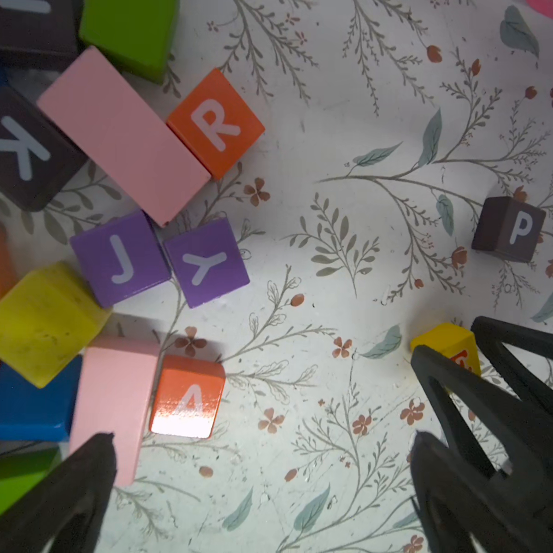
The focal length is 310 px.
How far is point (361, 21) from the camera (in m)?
0.152
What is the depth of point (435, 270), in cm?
18.5
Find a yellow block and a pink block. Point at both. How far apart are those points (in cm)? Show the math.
Yellow block: pixel (47, 319), depth ≈ 11.0 cm
Pink block: pixel (96, 108), depth ≈ 11.7 cm
Difference in the image plane ≈ 7.5 cm
Depth difference = 11.7 - 11.0 = 0.7 cm
Straight-line distance = sqrt(difference in the image plane^2 + depth difference^2) = sqrt(7.5^2 + 0.7^2) = 7.5 cm
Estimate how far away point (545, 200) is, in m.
0.198
